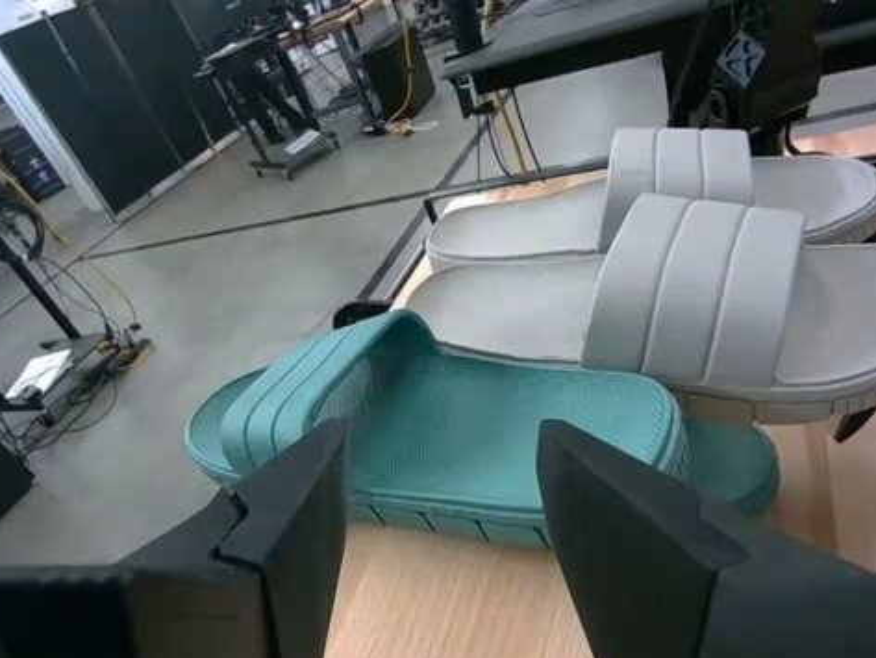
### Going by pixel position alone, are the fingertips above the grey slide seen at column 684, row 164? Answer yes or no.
No.

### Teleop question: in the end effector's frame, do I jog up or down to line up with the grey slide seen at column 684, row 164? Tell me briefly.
Shift up.

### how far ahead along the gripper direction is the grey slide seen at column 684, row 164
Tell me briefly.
About 237 mm along the axis.

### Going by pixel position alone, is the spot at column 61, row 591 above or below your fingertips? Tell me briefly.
The spot at column 61, row 591 appears below the fingertips in the photo.

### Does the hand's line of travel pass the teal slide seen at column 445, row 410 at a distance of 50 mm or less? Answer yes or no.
No.

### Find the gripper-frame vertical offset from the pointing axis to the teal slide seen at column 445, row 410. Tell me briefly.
Shift 76 mm down.

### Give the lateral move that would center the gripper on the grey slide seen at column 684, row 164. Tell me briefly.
Should be 147 mm right.

